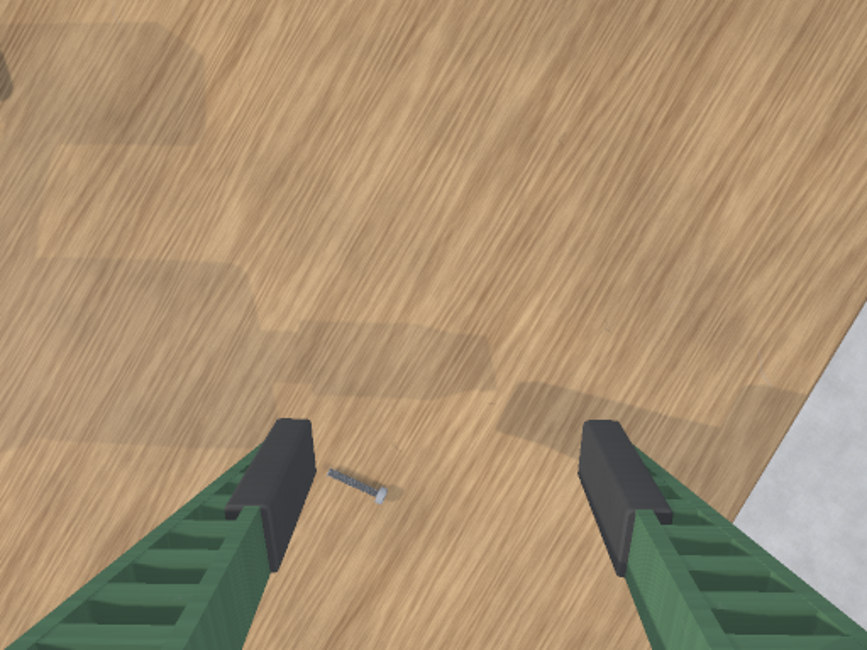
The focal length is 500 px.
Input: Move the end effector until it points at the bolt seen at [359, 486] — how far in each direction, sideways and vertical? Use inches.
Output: Adjust 1.2 in left and 1.6 in down.
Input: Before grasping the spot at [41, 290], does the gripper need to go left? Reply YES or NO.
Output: YES
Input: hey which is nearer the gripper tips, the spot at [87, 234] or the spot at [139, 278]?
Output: Closest is the spot at [139, 278].
